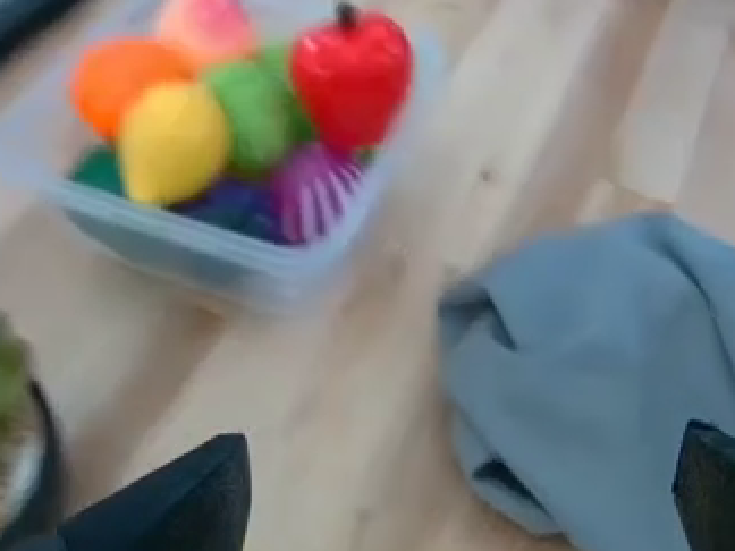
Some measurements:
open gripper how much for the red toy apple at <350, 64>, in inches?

2.2 inches.

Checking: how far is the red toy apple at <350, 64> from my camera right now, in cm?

31.1 centimeters.

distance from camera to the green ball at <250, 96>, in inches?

13.1 inches.

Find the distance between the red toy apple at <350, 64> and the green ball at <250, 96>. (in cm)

5.1 centimeters.

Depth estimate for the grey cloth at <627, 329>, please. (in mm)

294 millimeters.

